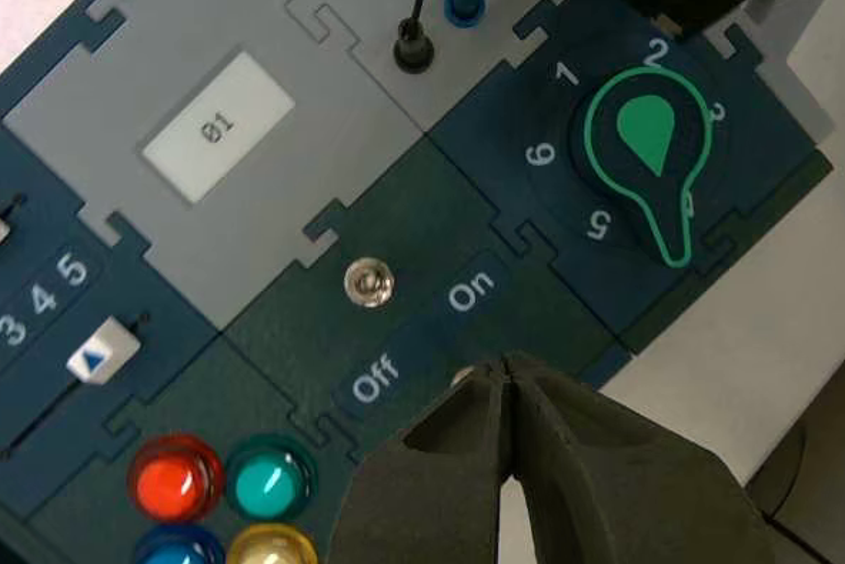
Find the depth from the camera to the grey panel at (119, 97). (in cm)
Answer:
Depth: 20.5 centimeters.
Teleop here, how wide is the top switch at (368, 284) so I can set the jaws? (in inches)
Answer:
My estimate is 0.7 inches.
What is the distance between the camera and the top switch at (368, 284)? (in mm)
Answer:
It's 217 millimeters away.
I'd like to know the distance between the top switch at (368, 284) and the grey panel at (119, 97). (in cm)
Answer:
10.4 centimeters
